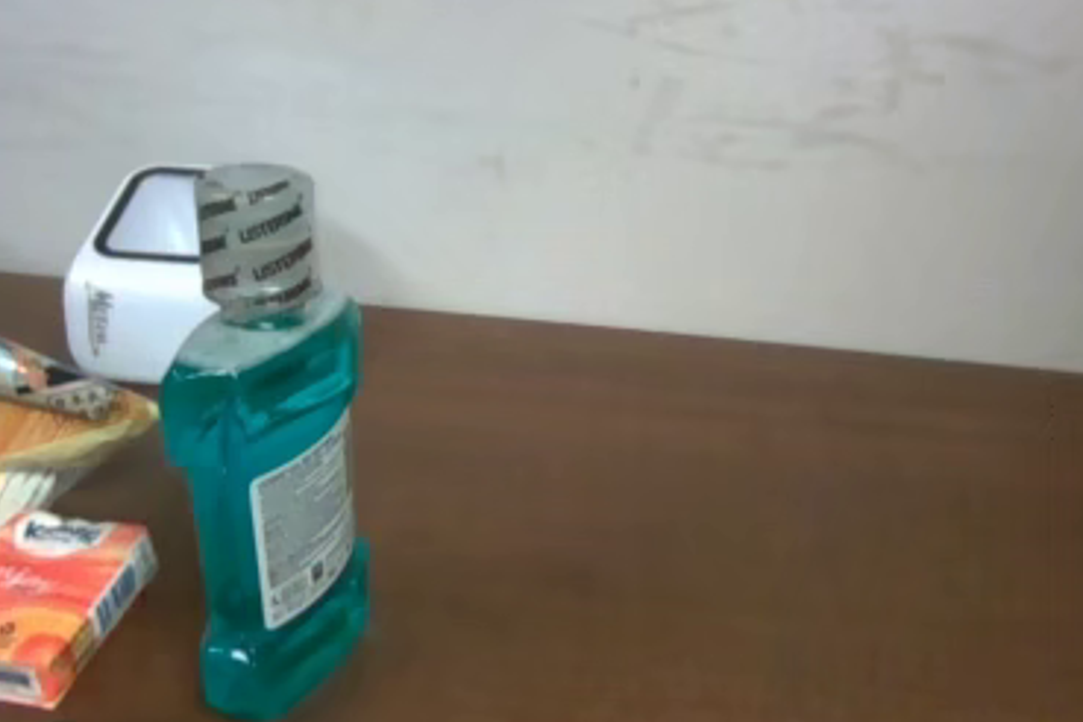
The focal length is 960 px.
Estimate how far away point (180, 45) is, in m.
0.571
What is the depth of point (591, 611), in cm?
38.0
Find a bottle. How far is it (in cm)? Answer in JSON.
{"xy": [265, 368], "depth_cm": 26.2}
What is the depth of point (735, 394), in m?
0.557
